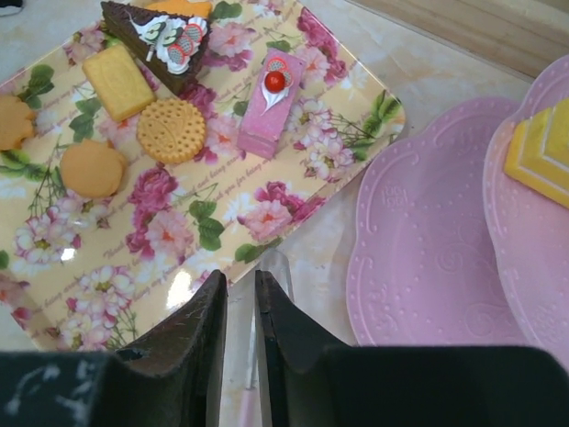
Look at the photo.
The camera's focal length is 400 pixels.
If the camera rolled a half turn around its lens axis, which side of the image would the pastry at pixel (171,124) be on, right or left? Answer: right
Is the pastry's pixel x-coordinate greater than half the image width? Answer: no
